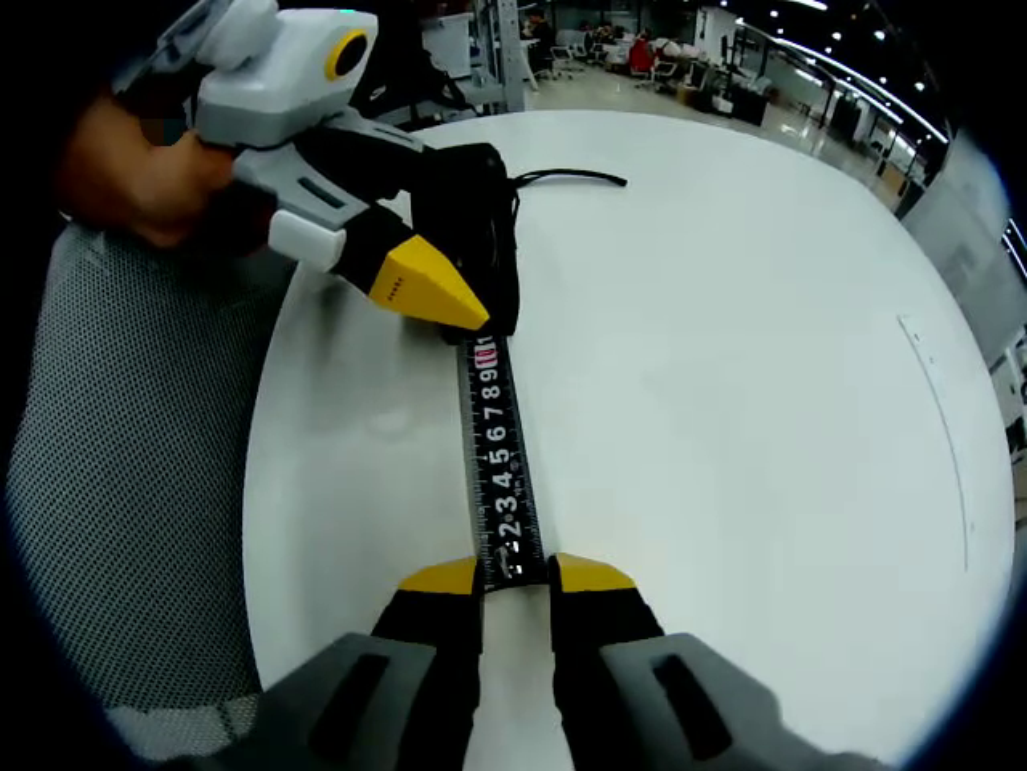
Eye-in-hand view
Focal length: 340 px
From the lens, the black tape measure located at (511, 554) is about 11.6 centimetres away.
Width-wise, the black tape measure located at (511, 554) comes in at 2.4 centimetres.
